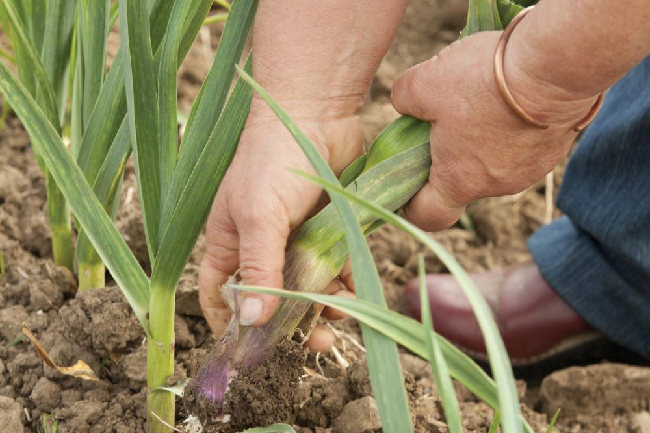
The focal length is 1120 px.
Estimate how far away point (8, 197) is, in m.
0.839
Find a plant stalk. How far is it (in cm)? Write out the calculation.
Location: (305, 275)
Edge pixels: (188, 409), (424, 143)
Size in the image = sqrt((424 - 188)^2 + (409 - 143)^2) = 356 px
Actual size ≈ 18.0 cm
Distance from the camera = focal length * actual size / size in the image = 1120 * 18.0 / 356 = 56.6 cm
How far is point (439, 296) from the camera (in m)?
0.872
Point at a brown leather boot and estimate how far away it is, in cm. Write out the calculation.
Location: (511, 309)
Edge pixels: (405, 296), (598, 335)
Size in the image = sqrt((598 - 405)^2 + (335 - 296)^2) = 197 px
Actual size ≈ 15.1 cm
Distance from the camera = focal length * actual size / size in the image = 1120 * 15.1 / 197 = 85.8 cm
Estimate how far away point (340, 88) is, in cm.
59.2
